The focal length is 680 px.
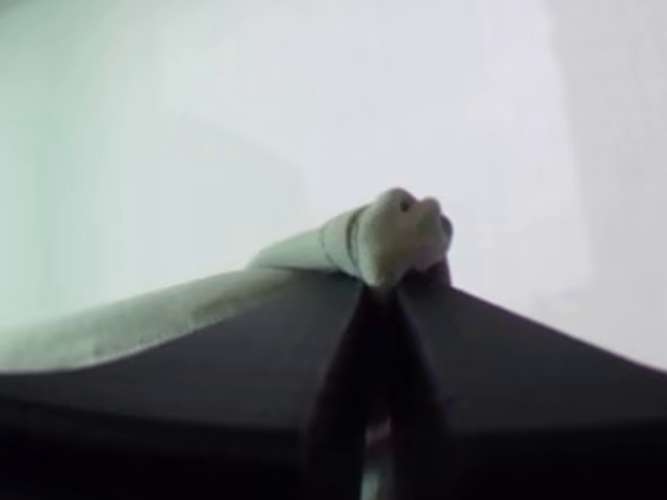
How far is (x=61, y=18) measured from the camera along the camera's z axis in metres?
1.03

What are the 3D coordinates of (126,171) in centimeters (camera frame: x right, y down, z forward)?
(-29.2, -10.2, 91.9)

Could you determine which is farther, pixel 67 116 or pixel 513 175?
pixel 67 116

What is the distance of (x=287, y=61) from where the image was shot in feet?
2.68

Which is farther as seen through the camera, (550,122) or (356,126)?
(356,126)

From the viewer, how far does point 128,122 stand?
36.49 inches

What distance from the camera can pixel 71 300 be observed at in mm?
947

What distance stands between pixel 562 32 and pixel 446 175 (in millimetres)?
203

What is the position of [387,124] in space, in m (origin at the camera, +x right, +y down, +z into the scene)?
(0.061, -0.142, 0.754)

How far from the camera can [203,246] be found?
2.791ft

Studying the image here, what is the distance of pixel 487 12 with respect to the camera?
71.1 cm

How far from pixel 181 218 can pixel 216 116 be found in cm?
14.1

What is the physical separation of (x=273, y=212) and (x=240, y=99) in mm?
159

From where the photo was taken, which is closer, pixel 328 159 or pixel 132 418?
pixel 132 418

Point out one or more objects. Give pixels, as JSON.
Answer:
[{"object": "cloth", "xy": [93, 330]}]

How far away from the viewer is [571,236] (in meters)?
0.66

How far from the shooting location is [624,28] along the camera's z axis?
64.4cm

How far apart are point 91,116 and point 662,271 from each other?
80.5 cm
